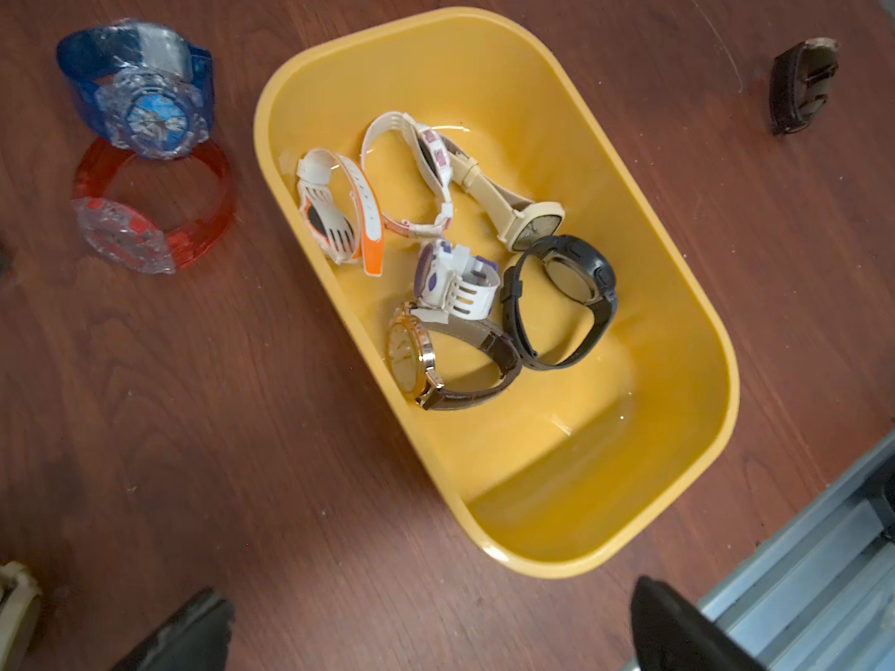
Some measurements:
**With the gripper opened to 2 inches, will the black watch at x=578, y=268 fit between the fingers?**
nope

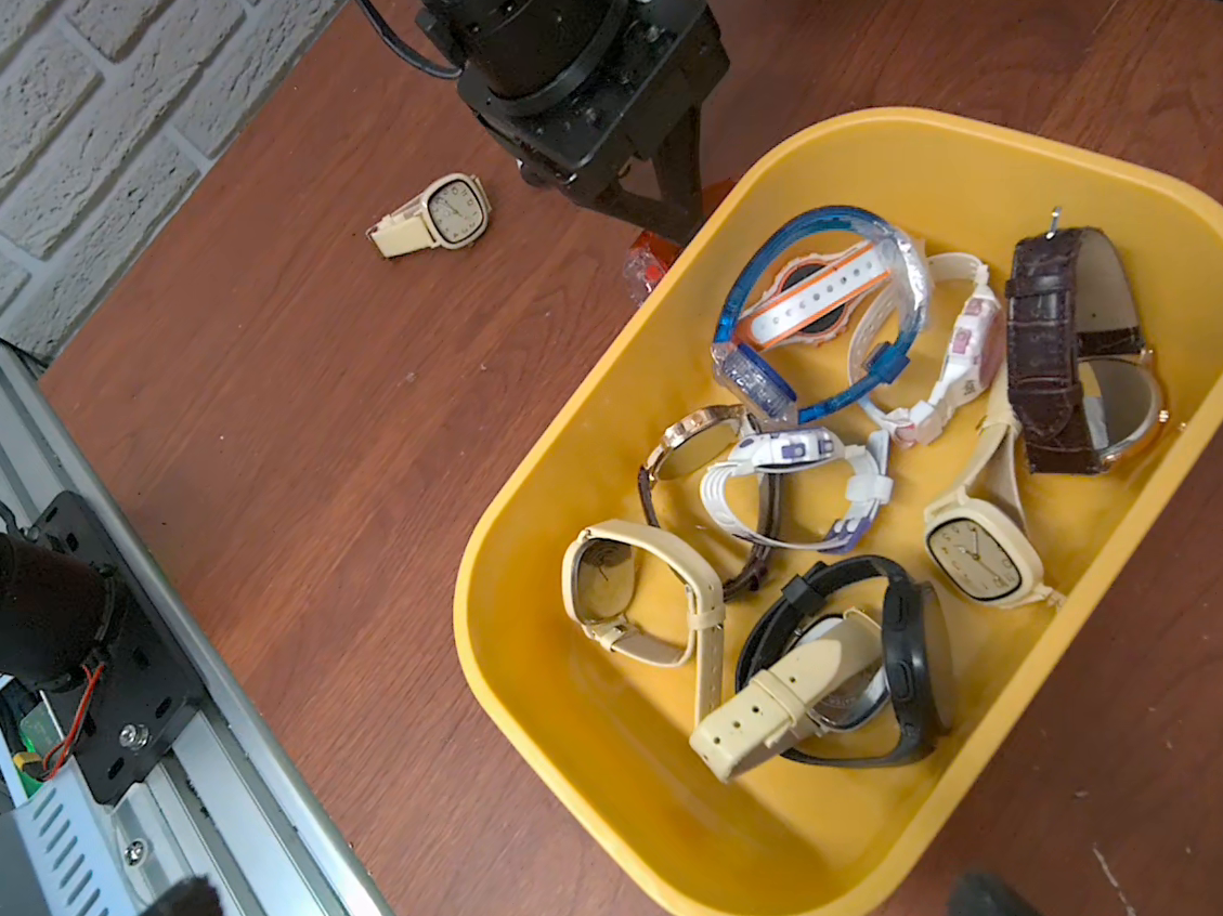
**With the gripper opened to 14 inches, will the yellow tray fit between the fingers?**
yep

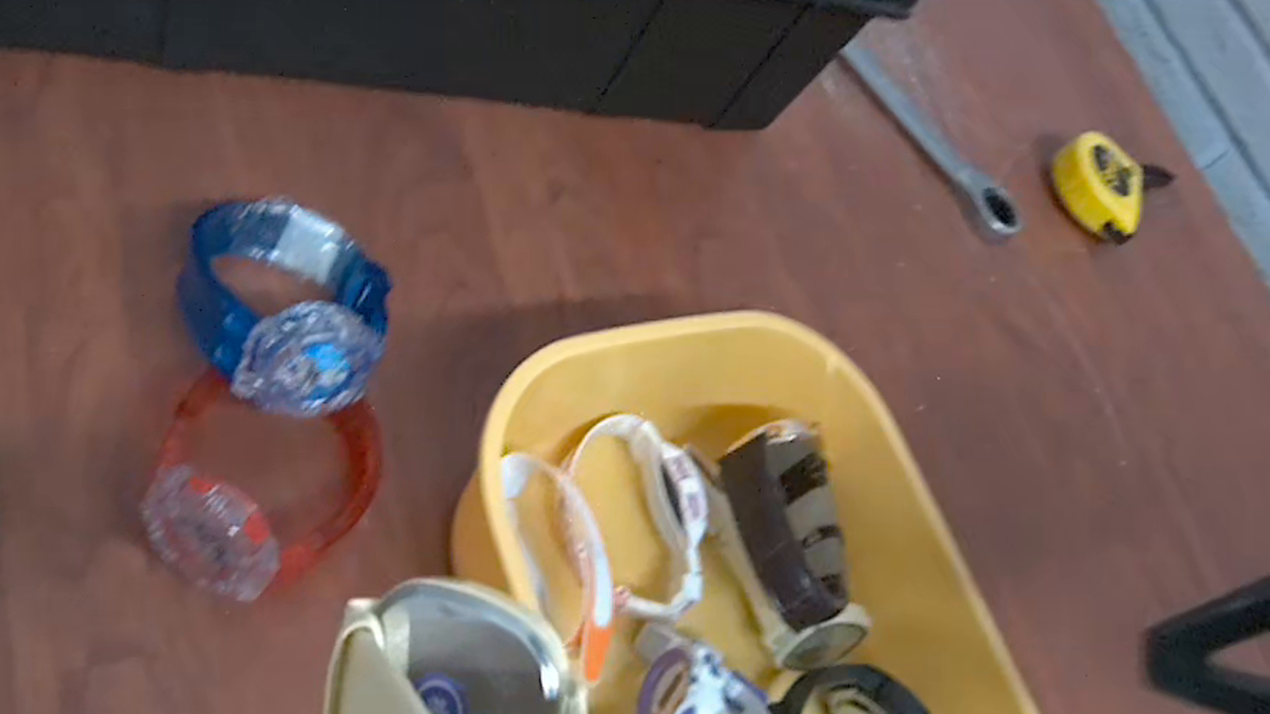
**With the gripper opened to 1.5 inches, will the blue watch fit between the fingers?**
nope

